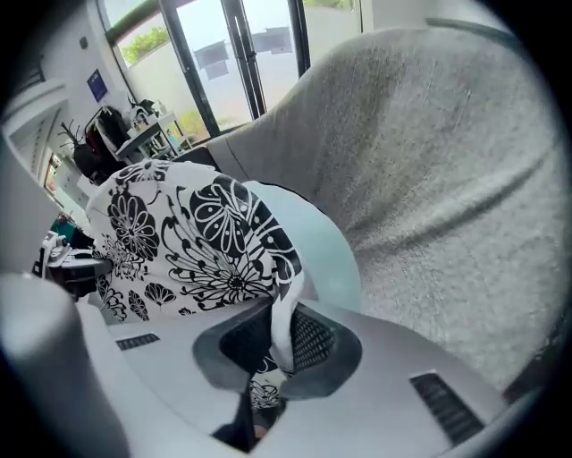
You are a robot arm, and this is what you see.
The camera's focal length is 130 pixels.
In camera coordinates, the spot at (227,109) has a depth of 1.55 m.
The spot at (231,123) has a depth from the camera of 1.75 m.
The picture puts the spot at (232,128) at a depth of 1.81 m.
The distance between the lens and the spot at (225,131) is 1.82 m.
